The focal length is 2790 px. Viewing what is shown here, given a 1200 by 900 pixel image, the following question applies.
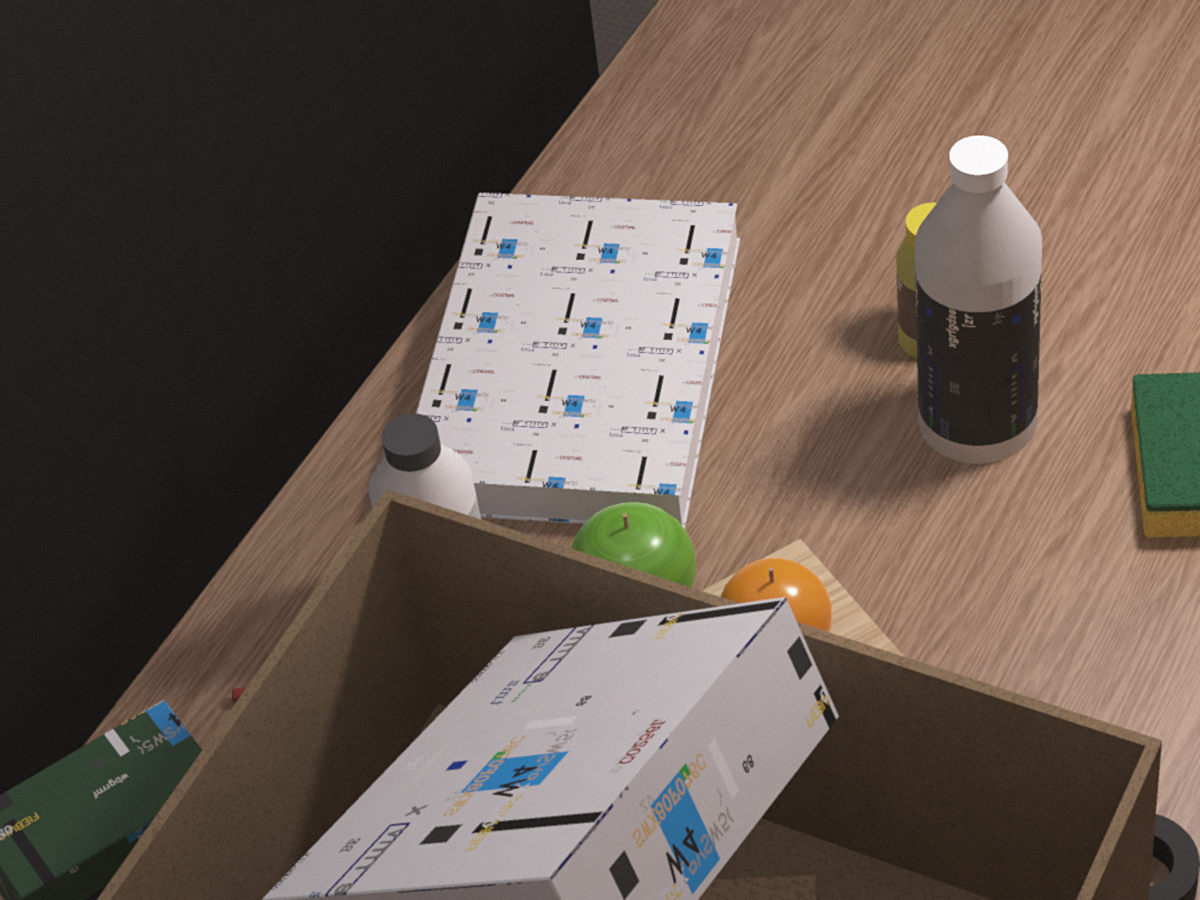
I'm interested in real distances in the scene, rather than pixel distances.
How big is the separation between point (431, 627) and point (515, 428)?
186 millimetres

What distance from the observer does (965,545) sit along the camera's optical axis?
1546 millimetres

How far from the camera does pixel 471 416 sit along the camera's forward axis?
63.28 inches

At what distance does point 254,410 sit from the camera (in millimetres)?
2076

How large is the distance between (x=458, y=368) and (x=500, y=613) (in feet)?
0.87

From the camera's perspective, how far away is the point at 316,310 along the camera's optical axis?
2.12 meters

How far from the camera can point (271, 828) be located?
4.464 feet

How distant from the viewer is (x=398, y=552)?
140.4 cm

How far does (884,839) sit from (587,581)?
202 millimetres

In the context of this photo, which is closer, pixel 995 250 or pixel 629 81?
pixel 995 250

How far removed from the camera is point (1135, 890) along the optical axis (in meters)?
1.29

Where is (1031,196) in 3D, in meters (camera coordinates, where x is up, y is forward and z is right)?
(0.157, 1.728, 0.267)

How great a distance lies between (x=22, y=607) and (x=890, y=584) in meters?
0.65

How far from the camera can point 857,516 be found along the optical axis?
1568mm

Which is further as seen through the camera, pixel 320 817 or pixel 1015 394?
pixel 1015 394

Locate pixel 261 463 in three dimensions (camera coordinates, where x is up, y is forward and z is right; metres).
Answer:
(-0.010, 2.109, -0.256)

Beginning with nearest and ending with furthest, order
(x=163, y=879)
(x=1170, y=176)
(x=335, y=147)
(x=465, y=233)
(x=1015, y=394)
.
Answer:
(x=163, y=879) → (x=1015, y=394) → (x=1170, y=176) → (x=335, y=147) → (x=465, y=233)
